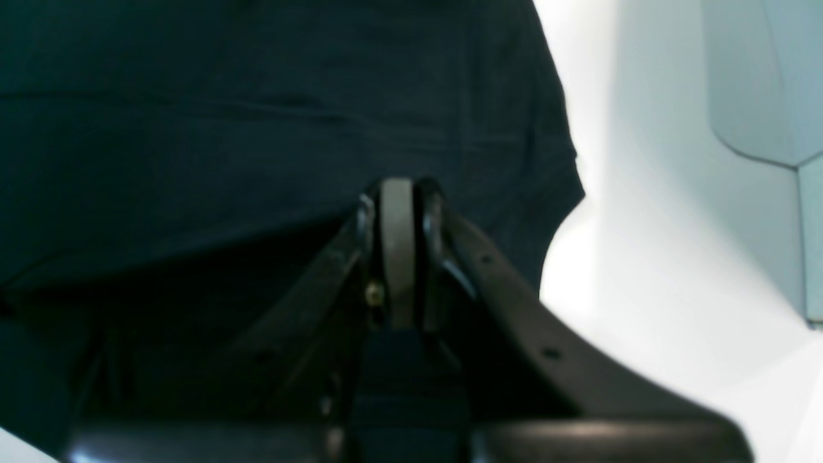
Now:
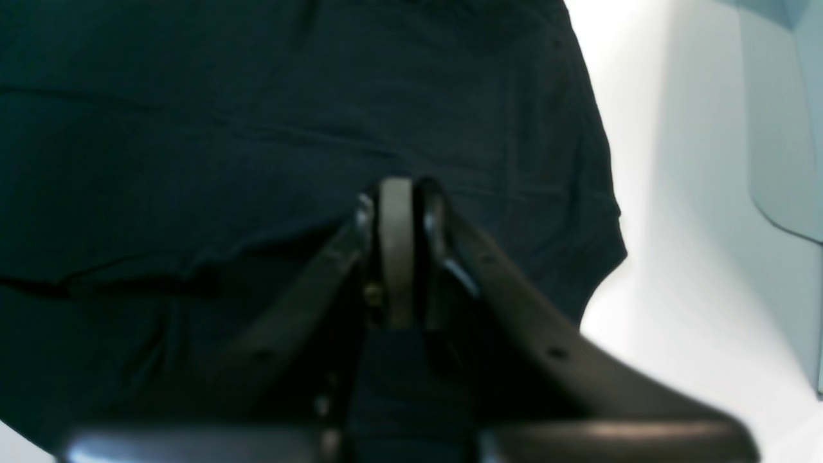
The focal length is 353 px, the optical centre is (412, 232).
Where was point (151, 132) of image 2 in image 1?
[101, 119]
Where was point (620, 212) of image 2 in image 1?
[576, 153]
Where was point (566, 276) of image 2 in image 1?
[525, 223]
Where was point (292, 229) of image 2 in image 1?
[246, 201]
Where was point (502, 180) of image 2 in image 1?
[455, 133]
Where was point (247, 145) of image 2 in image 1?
[197, 122]
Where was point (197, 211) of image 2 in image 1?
[151, 191]
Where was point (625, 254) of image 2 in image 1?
[583, 195]
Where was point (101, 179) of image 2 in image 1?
[56, 169]
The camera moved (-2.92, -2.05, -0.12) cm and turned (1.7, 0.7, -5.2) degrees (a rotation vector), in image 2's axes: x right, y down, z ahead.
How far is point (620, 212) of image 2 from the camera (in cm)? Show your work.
In image 1: (576, 153)
Lens distortion: small
Without the rotation = (576, 153) rotated by (-1.7, -0.7, 5.2) degrees = (576, 179)
Shift in x = 576 − 620 = -44 px
Pixels from centre = 576 − 412 = 164 px
Depth = (focal length × move right − pixels from centre × move ahead) / shift = (353 × (-2.92) − 164 × (-0.12)) / (-44) = (-1030.76 − (-19.68)) / (-44) = -1011.08 / (-44) = 23.0 cm
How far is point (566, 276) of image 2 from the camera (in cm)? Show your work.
In image 1: (525, 223)
Lens distortion: small
Without the rotation = (525, 223) rotated by (-1.7, -0.7, 5.2) degrees = (520, 244)
Shift in x = 520 − 566 = -46 px
Pixels from centre = 520 − 412 = 108 px
Depth = (focal length × move right − pixels from centre × move ahead) / shift = (353 × (-2.92) − 108 × (-0.12)) / (-46) = (-1030.76 − (-12.96)) / (-46) = -1017.8 / (-46) = 22.1 cm
